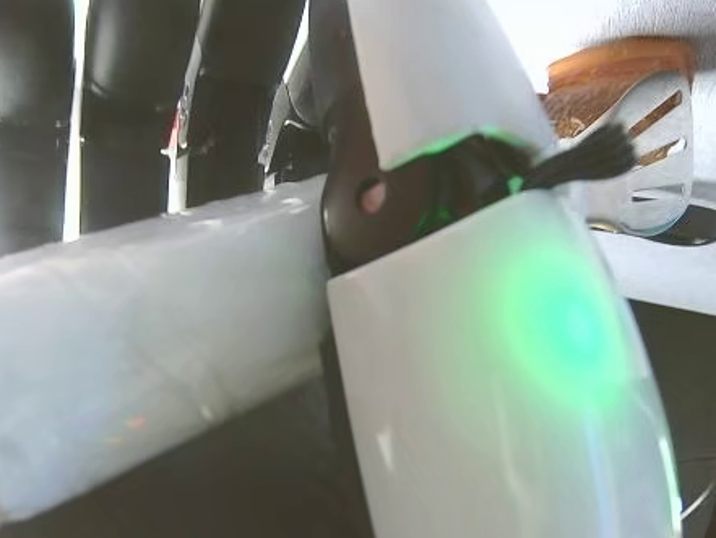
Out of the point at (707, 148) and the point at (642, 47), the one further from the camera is the point at (707, 148).
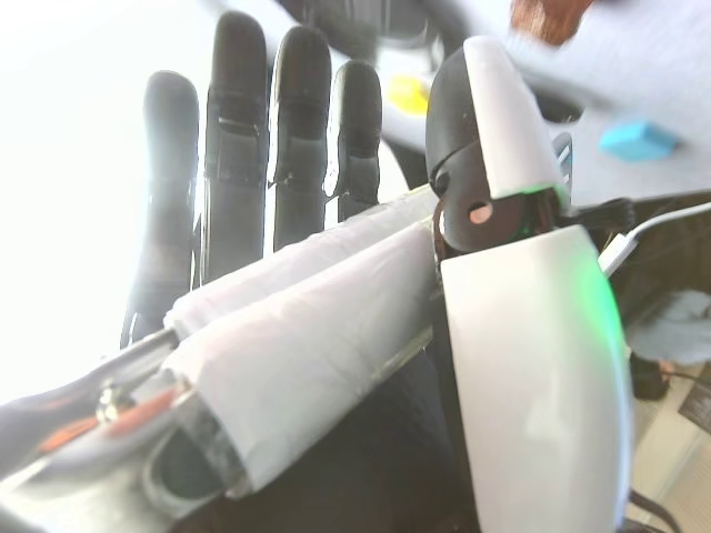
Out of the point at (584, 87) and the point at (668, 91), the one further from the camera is the point at (584, 87).
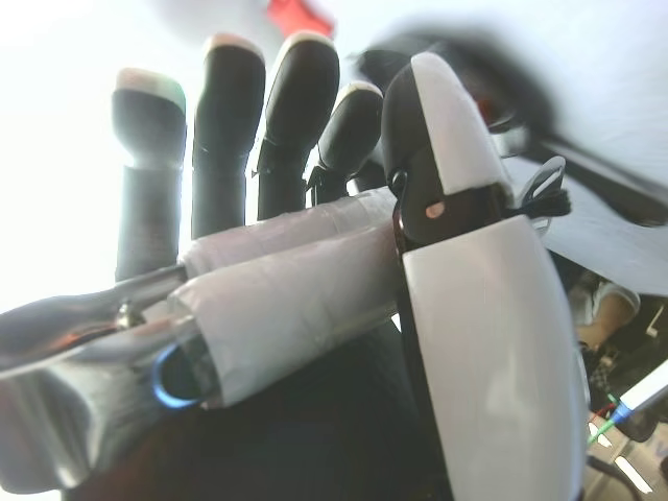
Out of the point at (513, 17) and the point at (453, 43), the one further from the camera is the point at (453, 43).
